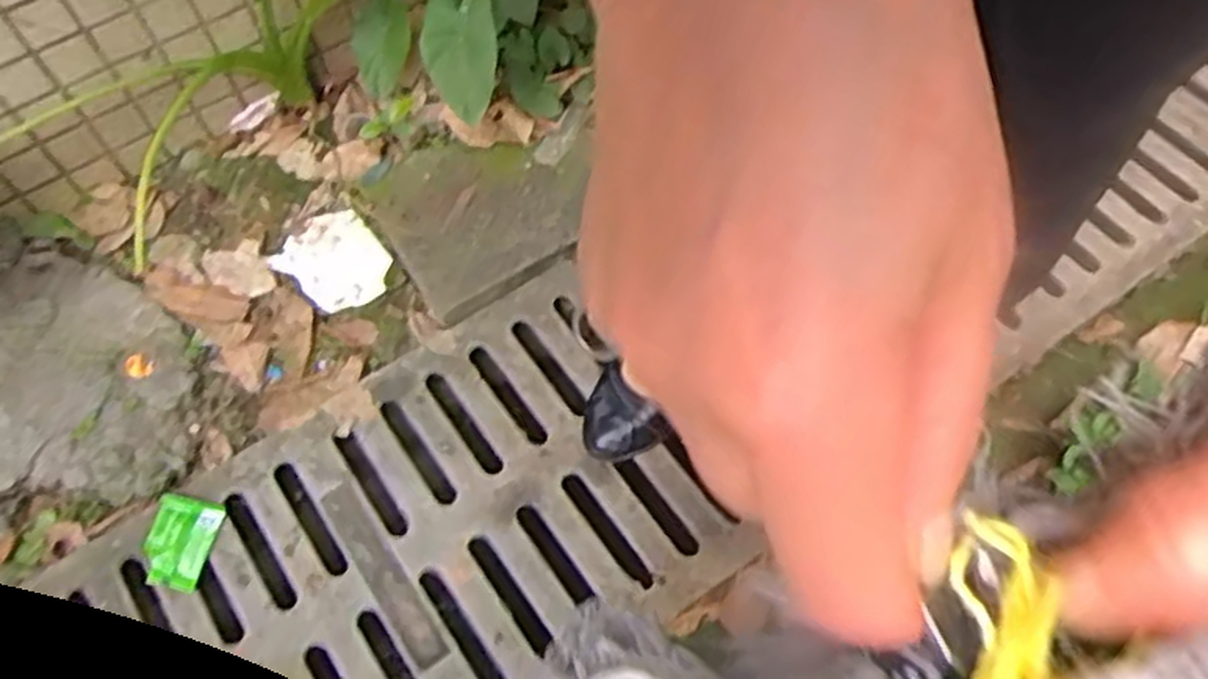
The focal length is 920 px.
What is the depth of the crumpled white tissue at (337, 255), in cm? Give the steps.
Edge pixels: (302, 223), (377, 298)
True size ≈ 11.4 cm
Size in the image = √((377 − 302)² + (298 − 223)²) = 106 px
Distance from the camera = focal length × true size ÷ size in the image = 920 × 11.4 ÷ 106 = 98.9 cm
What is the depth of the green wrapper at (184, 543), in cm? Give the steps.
Edge pixels: (195, 497), (162, 587)
True size ≈ 9.0 cm
Size in the image = √((195 − 162)² + (587 − 497)²) = 96 px
Distance from the camera = focal length × true size ÷ size in the image = 920 × 9.0 ÷ 96 = 86.2 cm
